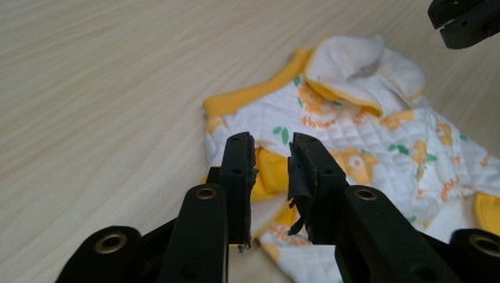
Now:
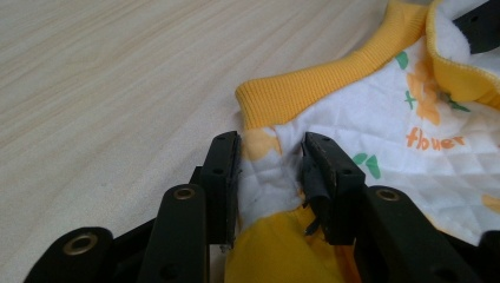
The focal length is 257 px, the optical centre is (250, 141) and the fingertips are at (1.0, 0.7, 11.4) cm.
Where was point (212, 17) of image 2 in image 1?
[190, 60]
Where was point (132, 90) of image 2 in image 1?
[142, 105]
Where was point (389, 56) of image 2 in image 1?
[289, 79]
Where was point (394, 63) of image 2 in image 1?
[291, 83]
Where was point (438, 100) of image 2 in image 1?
[323, 101]
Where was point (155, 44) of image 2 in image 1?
[154, 78]
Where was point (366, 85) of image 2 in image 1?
[275, 95]
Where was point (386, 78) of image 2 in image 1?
[286, 91]
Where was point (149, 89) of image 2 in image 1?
[152, 105]
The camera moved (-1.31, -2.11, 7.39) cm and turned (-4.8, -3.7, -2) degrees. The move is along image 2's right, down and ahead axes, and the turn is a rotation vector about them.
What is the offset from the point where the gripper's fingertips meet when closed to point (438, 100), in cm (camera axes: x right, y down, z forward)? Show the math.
In image 1: (323, 101)
Lens distortion: small
Without the rotation = (323, 101) rotated by (4.8, 3.7, 2) degrees = (344, 80)
Parallax in x = 344 - 438 = -94 px
Pixels from centre = 344 - 250 = 94 px
Depth = (focal length * move right - pixels from centre * move ahead) / parallax = (257 * (-1.31) - 94 * 7.39) / (-94) = (-336.67 - 694.66) / (-94) = -1031.33 / (-94) = 11.0 cm
Right of the camera = (x - centre x) * depth / focal length = (438 - 250) * 11.0 / 257 = 8.0 cm
Down from the camera = (y - centre y) * depth / focal length = (100 - 141) * 11.0 / 257 = -1.8 cm
Offset = (right, down, depth) - fingertips = (8.0, -1.8, 11.0) - (1.0, 0.7, 11.4) = (7.0, -2.5, -0.4) cm
Between the fingers? no
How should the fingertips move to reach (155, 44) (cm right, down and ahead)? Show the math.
In image 1: (154, 78)
Lens distortion: small
Without the rotation = (154, 78) rotated by (4.8, 3.7, 2) degrees = (173, 53)
Parallax in x = 173 - 155 = 18 px
Pixels from centre = 173 - 250 = -77 px
Depth = (focal length * move right - pixels from centre * move ahead) / parallax = (257 * (-1.31) - (-77) * 7.39) / 18 = (-336.67 - (-569.03)) / 18 = 232.36 / 18 = 12.9 cm
Right of the camera = (x - centre x) * depth / focal length = (155 - 250) * 12.9 / 257 = -4.8 cm
Down from the camera = (y - centre y) * depth / focal length = (44 - 141) * 12.9 / 257 = -4.9 cm
Offset = (right, down, depth) - fingertips = (-4.8, -4.9, 12.9) - (1.0, 0.7, 11.4) = (-5.8, -5.6, 1.5) cm
Between the fingers? no
